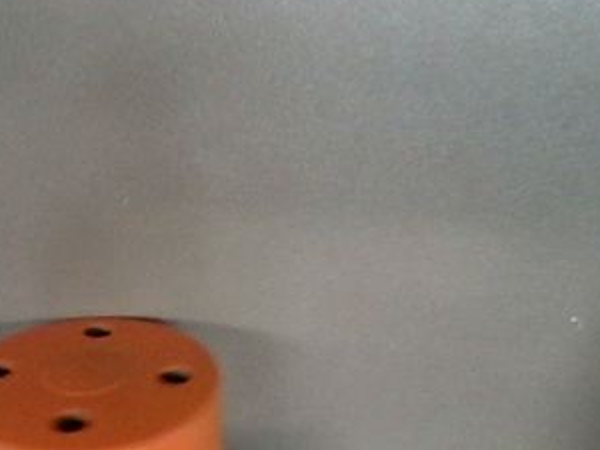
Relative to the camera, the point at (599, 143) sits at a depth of 15.2 centimetres.
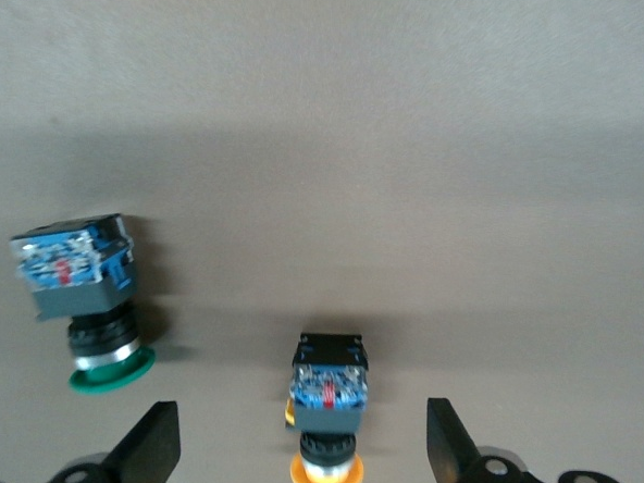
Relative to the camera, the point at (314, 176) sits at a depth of 19.2 centimetres.
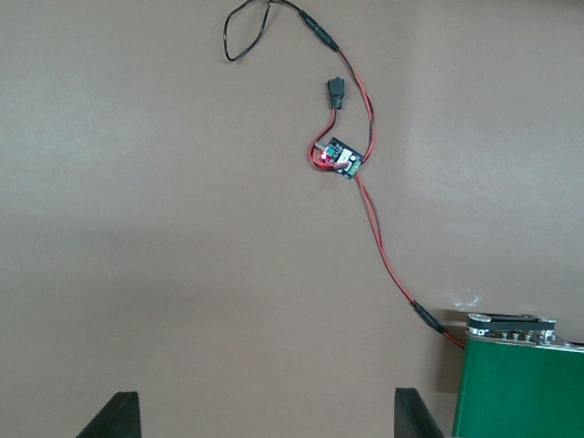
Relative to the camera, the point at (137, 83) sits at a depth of 57.6 centimetres.
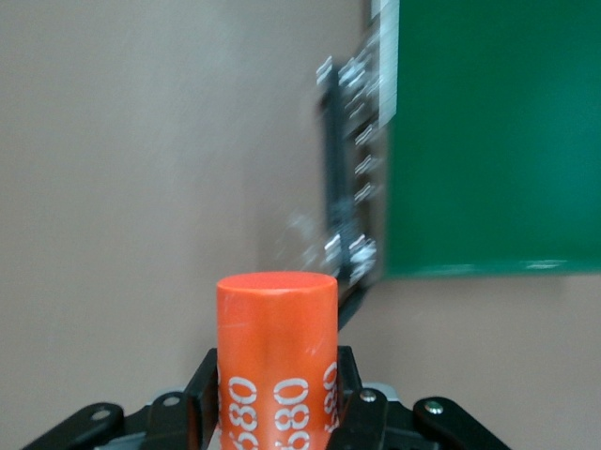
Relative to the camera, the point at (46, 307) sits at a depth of 22.7 centimetres.
